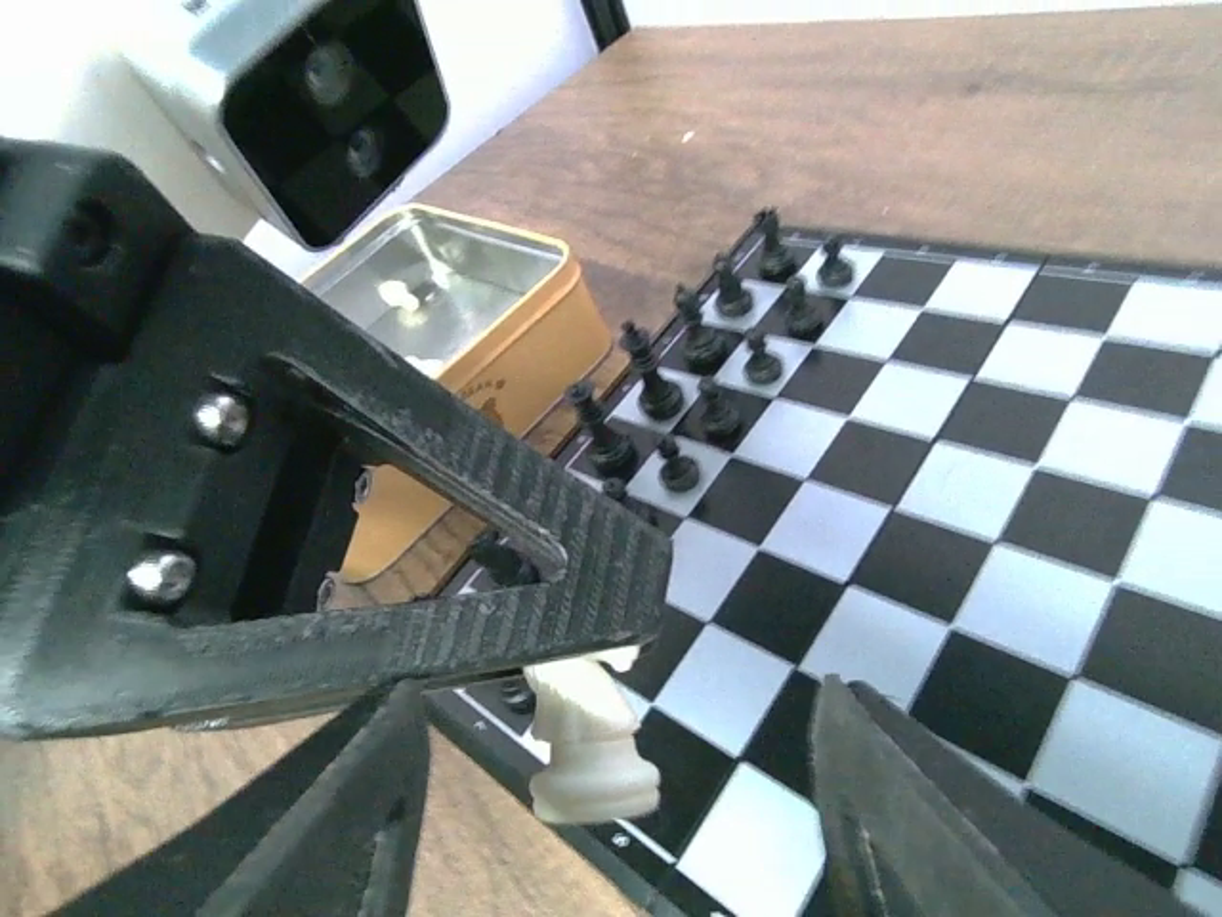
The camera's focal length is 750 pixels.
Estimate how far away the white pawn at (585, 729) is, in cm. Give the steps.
Actual span ≈ 2.1 cm
Edges: (574, 660), (601, 822)
Span in pixels = √((601 - 574)² + (822 - 660)²) = 164 px
Distance from the camera = focal length · actual span / span in pixels = 750 · 2.1 / 164 = 9.6 cm
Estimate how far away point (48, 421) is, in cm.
9.0
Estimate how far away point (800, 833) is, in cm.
19.1
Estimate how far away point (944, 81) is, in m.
0.439
